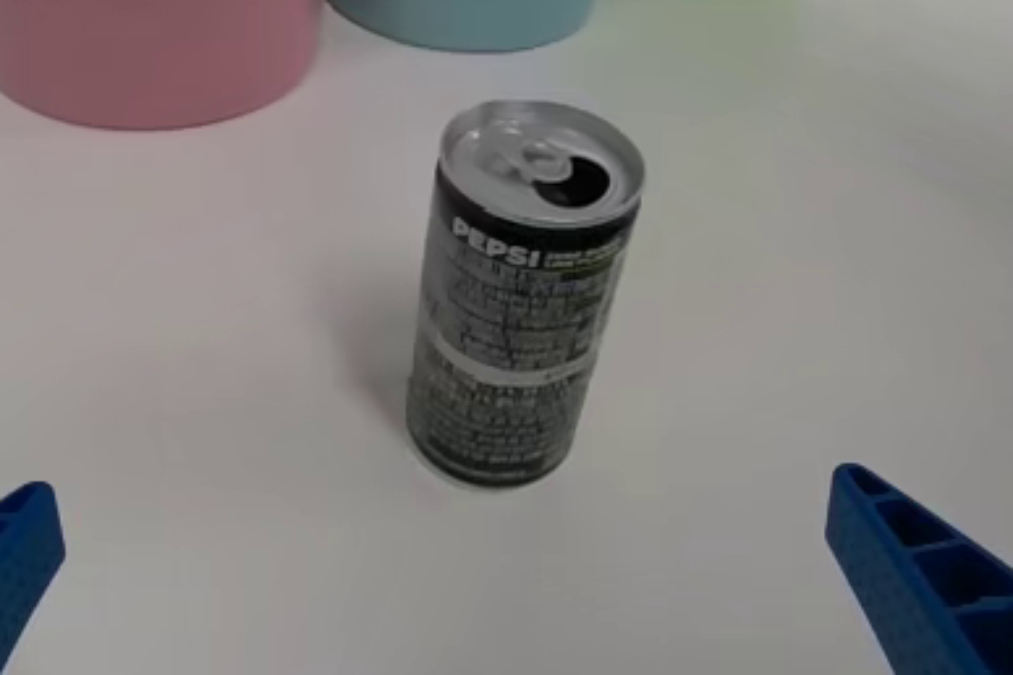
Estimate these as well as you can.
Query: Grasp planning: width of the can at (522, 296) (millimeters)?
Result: Around 51 mm.
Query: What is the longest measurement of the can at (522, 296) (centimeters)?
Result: Around 11 cm.
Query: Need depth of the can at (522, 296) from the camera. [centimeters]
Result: Around 25 cm.
